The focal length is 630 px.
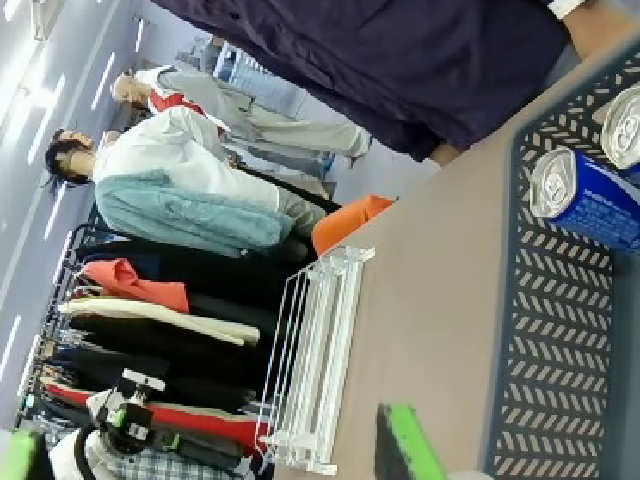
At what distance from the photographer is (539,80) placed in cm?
68.4

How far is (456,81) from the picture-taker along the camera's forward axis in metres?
0.683

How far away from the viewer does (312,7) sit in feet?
2.086

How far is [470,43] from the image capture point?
25.39 inches

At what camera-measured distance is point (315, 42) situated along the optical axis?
27.14 inches

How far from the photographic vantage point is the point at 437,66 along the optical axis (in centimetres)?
66.5

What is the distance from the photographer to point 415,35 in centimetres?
64.3

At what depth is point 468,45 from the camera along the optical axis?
2.122ft

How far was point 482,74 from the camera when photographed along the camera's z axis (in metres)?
0.672
